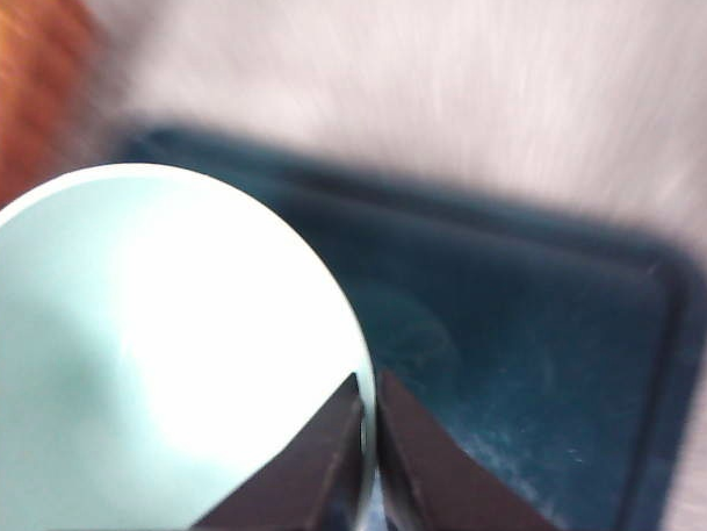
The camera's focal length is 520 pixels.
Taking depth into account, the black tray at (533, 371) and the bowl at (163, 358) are 13.2 centimetres apart.
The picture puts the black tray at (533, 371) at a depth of 19.6 centimetres.
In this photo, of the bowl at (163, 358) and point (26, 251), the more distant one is the bowl at (163, 358).
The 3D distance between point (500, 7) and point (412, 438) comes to 20.0 centimetres.
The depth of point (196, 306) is 17.0 centimetres.
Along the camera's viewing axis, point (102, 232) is 15.1 centimetres out.
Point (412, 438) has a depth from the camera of 8.9 centimetres.
